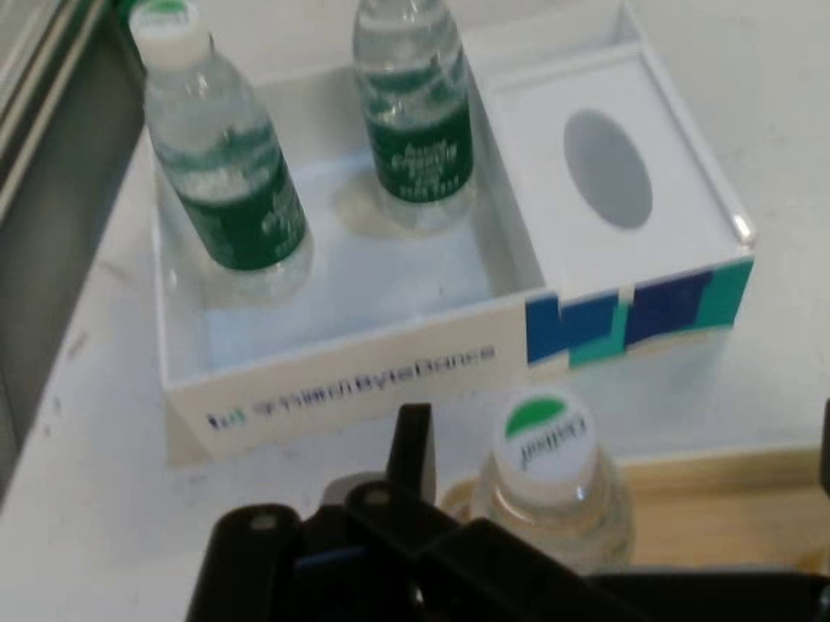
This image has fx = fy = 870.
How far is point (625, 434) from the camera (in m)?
0.468
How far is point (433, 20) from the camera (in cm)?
44.2
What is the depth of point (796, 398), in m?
0.472
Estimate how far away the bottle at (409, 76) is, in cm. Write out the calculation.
Real size ≈ 5.8 cm
Opposite edges: (359, 86), (466, 66)
Size in pixels = √((466 - 359)² + (86 - 66)²) = 109 px
Distance = focal length · real size / size in pixels = 870 · 5.8 / 109 = 46.3 cm
